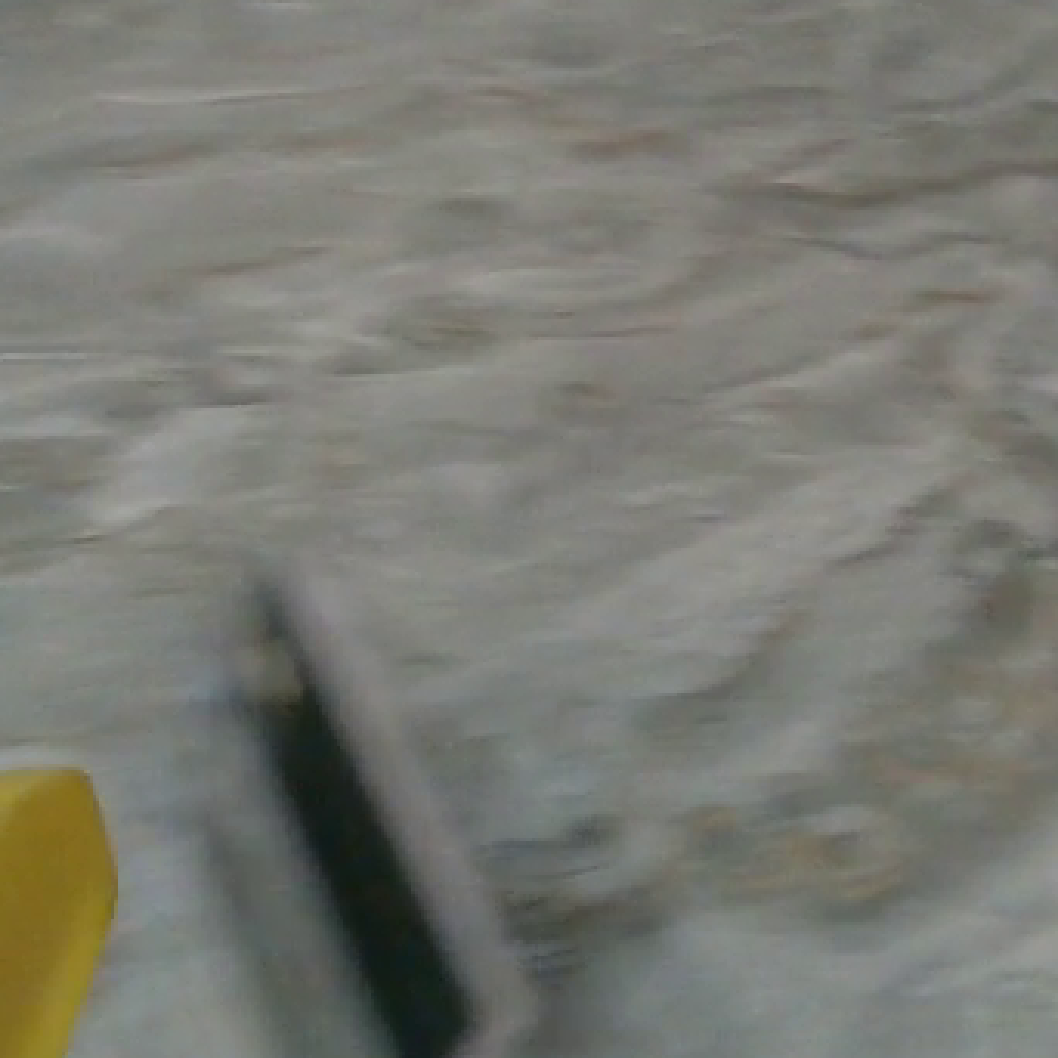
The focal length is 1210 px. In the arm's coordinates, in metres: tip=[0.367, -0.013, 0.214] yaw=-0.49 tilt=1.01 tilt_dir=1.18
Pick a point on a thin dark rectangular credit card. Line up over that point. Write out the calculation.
Thin dark rectangular credit card: pixel (363, 858)
Going straight down, the gripper lands at: (853, 1008)
Error right in the picture ≈ -0.068 m
Error up in the picture ≈ 0.015 m
Picture right, in the arm's axes = (cos(yaw), sin(yaw)) = (cos(-0.49), sin(-0.49)) = (0.882, -0.471)
Picture up, in the arm's axes = (-sin(yaw), cos(yaw)) = (0.471, 0.882)
Move = error right * picture right + error up * picture up = -0.068 * (0.882, -0.471) + 0.015 * (0.471, 0.882) = (-0.053, 0.045) m
Goal = tip + move = (0.367, -0.013) + (-0.053, 0.045) = (0.314, 0.032) m
Length of the move = sqrt((-0.053)^2 + 0.045^2) = 0.070 m
Lined up before the move (within 0.02 m)? 0.070 >= 0.02, so no
